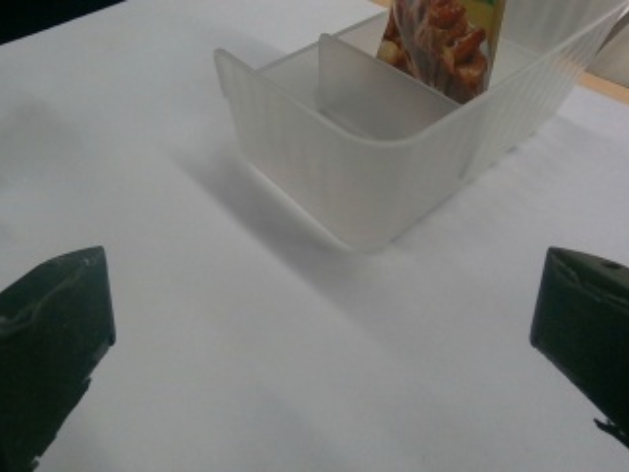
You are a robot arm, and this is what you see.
how far apart pixel (378, 449) and pixel (374, 164)
(Unit: inches)
4.9 in

how far apart pixel (111, 46) and pixel (79, 353)
(Unit: inches)
16.7 in

how far apart pixel (453, 95) and pixel (297, 386)
(Unit: inches)
7.3 in

How much farther from the camera is pixel (111, 46) than pixel (453, 95)? (Unit: inches)
5.9 in

How far away from the viewer does pixel (79, 353) sit? (Unit: inches)
2.8 in

